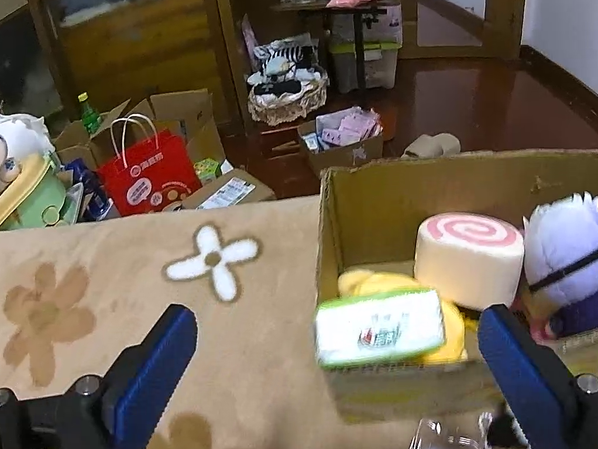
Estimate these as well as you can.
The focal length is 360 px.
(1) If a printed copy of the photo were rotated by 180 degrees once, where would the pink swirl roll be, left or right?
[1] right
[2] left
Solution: [2] left
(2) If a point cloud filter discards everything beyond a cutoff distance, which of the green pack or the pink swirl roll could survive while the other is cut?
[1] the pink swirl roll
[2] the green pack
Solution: [2] the green pack
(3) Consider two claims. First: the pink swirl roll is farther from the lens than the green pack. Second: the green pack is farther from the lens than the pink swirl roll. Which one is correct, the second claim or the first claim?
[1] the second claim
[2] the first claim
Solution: [2] the first claim
